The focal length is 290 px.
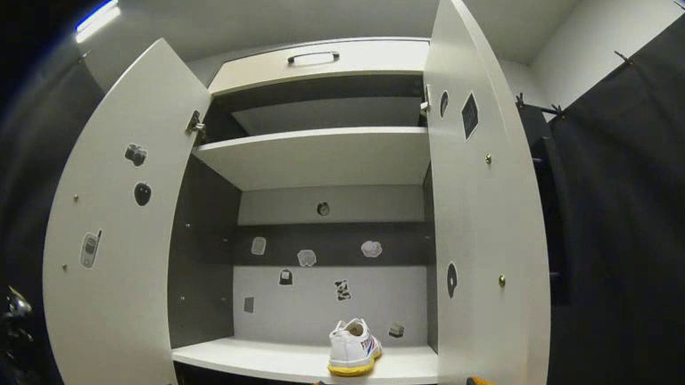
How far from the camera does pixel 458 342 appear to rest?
22.7 centimetres

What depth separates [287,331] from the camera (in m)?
0.61

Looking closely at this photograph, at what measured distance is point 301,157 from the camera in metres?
0.59

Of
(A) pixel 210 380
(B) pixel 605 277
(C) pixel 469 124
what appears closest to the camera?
(C) pixel 469 124

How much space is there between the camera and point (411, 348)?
1.674ft

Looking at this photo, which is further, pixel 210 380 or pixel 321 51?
pixel 321 51

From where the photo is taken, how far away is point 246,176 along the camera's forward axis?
0.68 m

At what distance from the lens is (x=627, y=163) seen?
575 millimetres

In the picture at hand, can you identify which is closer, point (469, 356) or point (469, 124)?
point (469, 356)

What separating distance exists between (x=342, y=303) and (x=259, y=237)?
28.8 centimetres

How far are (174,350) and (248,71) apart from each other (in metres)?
0.67

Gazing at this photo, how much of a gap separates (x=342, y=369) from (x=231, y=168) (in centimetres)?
52.7

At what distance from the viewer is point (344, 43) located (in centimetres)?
60.1

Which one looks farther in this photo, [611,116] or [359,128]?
[611,116]

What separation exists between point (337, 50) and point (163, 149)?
0.43 meters

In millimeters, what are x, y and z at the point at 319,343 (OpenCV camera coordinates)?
(-68, 397, 587)

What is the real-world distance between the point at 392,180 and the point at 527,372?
2.023ft

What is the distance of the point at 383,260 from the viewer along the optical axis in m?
0.65

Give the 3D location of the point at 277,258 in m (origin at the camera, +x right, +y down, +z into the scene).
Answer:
(-0.167, 0.182, 0.690)

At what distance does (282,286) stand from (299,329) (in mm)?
126

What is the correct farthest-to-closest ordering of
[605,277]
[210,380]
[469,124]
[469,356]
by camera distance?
[605,277] > [210,380] > [469,124] > [469,356]

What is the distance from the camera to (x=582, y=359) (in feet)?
1.71

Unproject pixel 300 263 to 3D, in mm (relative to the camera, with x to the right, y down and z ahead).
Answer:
(-108, 193, 678)
